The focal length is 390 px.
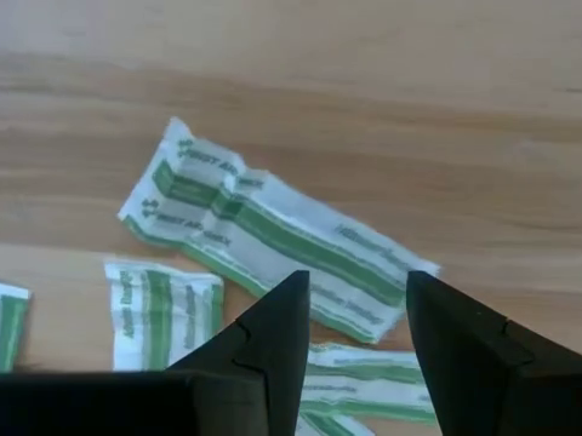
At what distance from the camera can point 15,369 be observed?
0.142m

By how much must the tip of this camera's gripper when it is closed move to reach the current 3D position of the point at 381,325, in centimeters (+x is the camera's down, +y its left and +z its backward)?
(1.4, -0.7, -1.0)

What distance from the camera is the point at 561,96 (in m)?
0.084

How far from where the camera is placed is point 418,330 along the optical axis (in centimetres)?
9.1

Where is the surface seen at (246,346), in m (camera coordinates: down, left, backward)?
(0.021, 0.007, -0.065)

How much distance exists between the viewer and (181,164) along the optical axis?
102mm

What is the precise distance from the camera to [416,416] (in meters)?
0.134

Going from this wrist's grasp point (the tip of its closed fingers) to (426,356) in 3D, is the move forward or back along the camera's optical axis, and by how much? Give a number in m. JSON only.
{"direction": "back", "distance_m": 0.020}

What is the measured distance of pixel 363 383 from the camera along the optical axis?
0.128m

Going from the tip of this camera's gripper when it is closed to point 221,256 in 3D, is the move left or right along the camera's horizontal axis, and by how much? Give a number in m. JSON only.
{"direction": "left", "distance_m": 0.040}

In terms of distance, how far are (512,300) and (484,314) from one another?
0.151 ft

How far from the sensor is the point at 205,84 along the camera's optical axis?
93 mm

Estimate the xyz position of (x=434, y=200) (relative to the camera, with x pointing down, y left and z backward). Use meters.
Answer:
(-0.005, -0.038, -0.099)

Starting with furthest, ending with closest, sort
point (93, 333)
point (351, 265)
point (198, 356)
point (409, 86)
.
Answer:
point (93, 333), point (351, 265), point (409, 86), point (198, 356)

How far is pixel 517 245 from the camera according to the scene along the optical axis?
0.334 ft

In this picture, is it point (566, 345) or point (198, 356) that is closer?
point (198, 356)

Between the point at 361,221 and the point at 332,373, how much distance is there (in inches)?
2.21

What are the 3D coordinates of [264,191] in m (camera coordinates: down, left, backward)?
(-0.007, 0.006, -0.102)

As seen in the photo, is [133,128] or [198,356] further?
[133,128]

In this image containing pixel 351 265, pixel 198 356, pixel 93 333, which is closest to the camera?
pixel 198 356

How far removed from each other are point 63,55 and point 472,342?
0.106 metres

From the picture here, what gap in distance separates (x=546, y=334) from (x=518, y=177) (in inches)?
2.19

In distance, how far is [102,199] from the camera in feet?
0.361

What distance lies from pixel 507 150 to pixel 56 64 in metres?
0.109

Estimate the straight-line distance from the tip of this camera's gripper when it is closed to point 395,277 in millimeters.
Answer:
10

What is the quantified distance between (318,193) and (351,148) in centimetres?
1.5

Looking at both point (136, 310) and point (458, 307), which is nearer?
point (458, 307)
